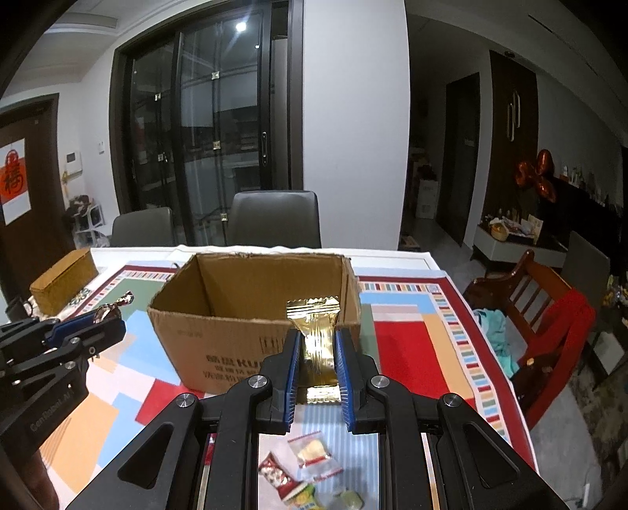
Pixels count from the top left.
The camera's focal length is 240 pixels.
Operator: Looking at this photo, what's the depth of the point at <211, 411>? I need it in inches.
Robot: About 2.4 in.
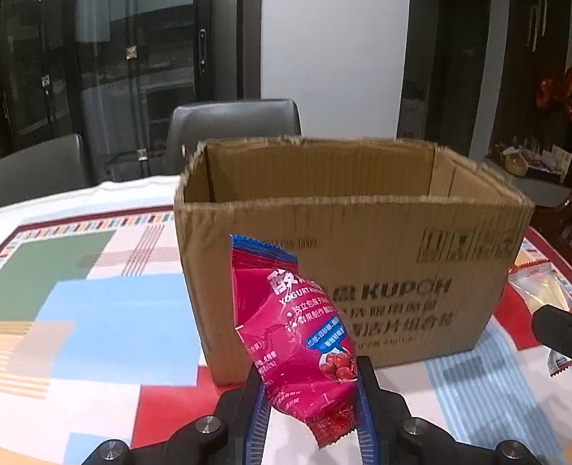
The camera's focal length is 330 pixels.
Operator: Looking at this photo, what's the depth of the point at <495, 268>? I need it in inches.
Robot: About 7.9 in.
